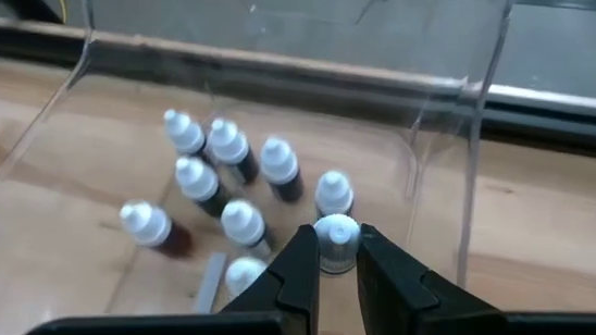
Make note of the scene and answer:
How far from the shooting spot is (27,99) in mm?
274

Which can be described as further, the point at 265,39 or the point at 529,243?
the point at 265,39

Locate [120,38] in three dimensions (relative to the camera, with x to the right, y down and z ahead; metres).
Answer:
(-0.136, -0.098, 0.273)

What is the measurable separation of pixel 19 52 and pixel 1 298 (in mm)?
199

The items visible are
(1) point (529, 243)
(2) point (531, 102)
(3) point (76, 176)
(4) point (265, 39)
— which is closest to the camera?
(1) point (529, 243)

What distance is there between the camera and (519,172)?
0.649 ft

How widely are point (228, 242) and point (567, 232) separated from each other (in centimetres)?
18.2

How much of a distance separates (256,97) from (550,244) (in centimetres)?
19.2

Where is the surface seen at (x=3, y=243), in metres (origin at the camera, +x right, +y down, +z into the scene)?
(-0.182, 0.047, 0.218)

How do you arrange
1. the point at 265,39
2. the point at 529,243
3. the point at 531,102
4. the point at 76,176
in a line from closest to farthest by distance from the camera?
the point at 529,243
the point at 531,102
the point at 76,176
the point at 265,39

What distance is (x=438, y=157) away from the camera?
20.6 cm

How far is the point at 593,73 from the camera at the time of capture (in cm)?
21.1

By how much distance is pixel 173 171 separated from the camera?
22.6 centimetres

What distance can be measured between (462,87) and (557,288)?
0.413 feet

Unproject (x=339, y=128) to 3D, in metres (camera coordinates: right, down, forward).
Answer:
(0.027, -0.024, 0.222)

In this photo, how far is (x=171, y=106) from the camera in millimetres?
251

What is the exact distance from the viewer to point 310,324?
0.066m

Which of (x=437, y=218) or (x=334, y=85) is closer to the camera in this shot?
(x=437, y=218)

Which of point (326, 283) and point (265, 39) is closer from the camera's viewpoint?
point (326, 283)

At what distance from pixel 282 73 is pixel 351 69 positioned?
44 mm

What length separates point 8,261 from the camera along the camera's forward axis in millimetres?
212

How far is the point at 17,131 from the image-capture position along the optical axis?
0.854 ft

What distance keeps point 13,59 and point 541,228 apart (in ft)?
1.322
